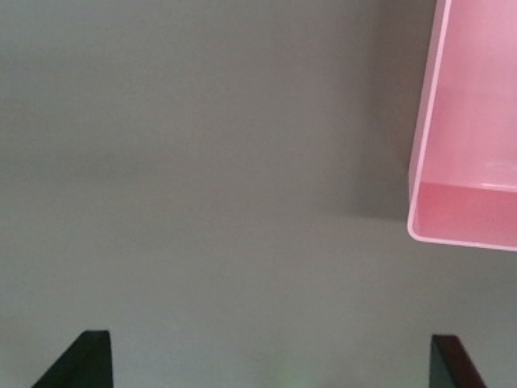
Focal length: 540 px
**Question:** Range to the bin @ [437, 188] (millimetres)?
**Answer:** ~536mm

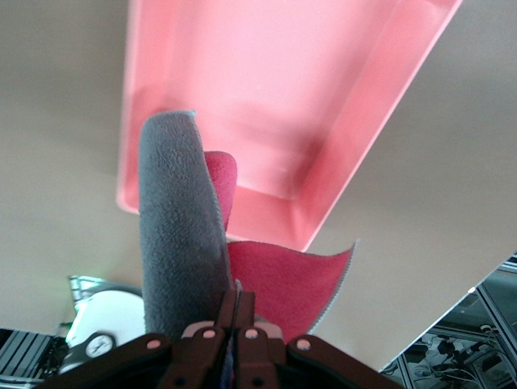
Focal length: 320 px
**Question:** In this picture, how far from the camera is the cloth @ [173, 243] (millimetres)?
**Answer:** ~169mm

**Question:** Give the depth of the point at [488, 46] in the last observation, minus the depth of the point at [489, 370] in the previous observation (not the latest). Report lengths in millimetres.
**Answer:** -289mm

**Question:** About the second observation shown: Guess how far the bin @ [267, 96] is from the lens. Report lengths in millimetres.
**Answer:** ~394mm

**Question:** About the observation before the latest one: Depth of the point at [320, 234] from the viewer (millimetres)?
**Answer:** ~590mm

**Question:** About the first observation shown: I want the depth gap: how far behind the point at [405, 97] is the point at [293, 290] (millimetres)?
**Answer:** ~120mm

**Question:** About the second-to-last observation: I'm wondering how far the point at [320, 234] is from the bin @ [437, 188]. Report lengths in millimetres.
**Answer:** ~135mm

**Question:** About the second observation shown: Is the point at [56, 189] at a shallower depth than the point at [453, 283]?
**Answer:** Yes

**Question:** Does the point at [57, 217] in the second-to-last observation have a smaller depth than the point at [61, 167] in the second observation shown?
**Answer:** No

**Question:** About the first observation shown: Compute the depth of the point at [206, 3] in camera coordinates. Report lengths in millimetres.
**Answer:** ~500mm

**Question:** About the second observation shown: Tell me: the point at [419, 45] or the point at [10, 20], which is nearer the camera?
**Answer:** The point at [419, 45]

